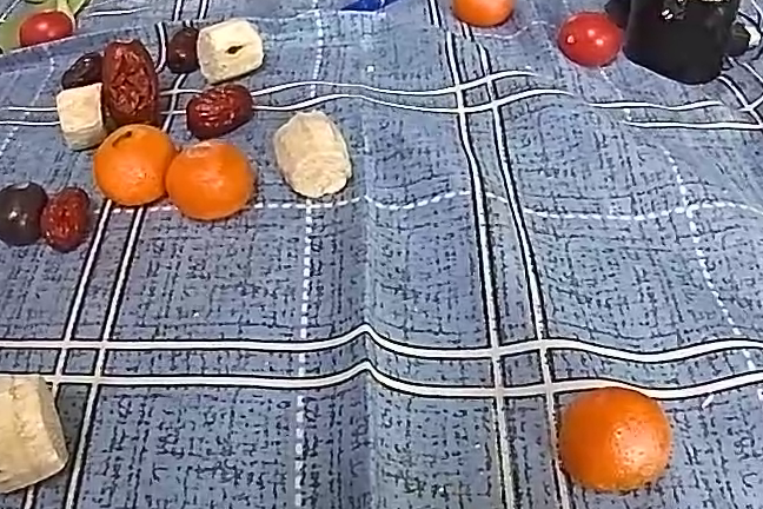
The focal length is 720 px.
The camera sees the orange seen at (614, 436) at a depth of 18.6 centimetres.
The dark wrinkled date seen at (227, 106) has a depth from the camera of 30.0 centimetres.
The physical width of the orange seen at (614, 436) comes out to 3.1 centimetres.
